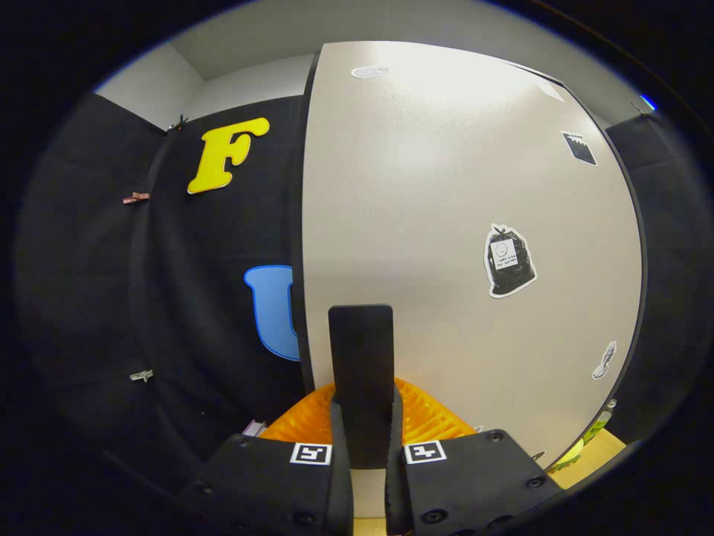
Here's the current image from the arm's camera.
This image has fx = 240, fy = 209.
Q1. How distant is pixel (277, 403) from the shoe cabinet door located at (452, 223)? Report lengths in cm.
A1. 73.0 cm or so.

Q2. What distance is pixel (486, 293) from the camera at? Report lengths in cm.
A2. Pixel (486, 293) sits about 17.2 cm away.

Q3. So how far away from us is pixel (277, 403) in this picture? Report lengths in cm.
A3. Roughly 60.0 cm.

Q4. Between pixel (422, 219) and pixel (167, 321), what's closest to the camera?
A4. Pixel (422, 219) is closest.

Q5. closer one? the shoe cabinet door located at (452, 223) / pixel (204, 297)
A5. The shoe cabinet door located at (452, 223) is closest.

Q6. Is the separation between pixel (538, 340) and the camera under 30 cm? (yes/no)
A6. yes

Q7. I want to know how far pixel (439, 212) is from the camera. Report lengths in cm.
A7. Its depth is about 17.6 cm.

